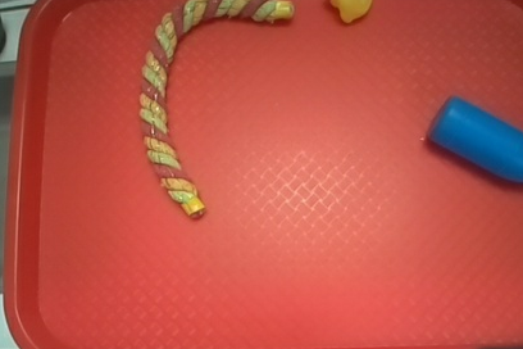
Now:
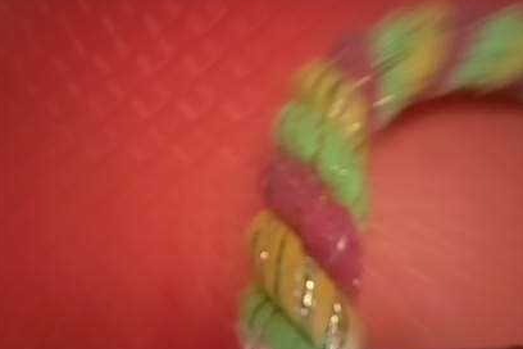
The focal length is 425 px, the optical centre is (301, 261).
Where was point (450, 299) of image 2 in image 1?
[239, 109]
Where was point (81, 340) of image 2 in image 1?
[104, 129]
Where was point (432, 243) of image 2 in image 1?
[231, 89]
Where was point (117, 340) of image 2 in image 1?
[117, 128]
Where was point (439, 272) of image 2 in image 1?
[234, 100]
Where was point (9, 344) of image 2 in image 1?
[78, 133]
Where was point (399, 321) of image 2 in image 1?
[220, 118]
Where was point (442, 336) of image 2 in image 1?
[236, 123]
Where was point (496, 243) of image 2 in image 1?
[256, 88]
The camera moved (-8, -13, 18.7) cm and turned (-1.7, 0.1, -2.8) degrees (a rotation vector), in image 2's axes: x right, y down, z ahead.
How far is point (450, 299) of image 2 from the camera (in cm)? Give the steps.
Same point in image 1: (239, 109)
Lens distortion: small
With the camera's turn undone = (239, 109) rotated by (1.7, -0.1, 2.8) degrees = (245, 92)
Parallax in y = 92 − 299 = -207 px
Pixels from centre = 92 − 261 = -169 px
Depth = (focal length × move down − pixels from centre × move ahead) / parallax = (425 × (-13) − (-169) × 18.7) / (-207) = (-5525 − (-3160.3)) / (-207) = -2364.7 / (-207) = 11.4 cm
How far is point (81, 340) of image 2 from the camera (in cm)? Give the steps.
Same point in image 1: (104, 129)
Lens distortion: small
With the camera's turn undone = (104, 129) rotated by (1.7, -0.1, 2.8) degrees = (108, 105)
Parallax in y = 105 − 340 = -235 px
Pixels from centre = 105 − 261 = -156 px
Depth = (focal length × move down − pixels from centre × move ahead) / parallax = (425 × (-13) − (-156) × 18.7) / (-235) = (-5525 − (-2917.2)) / (-235) = -2607.8 / (-235) = 11.1 cm
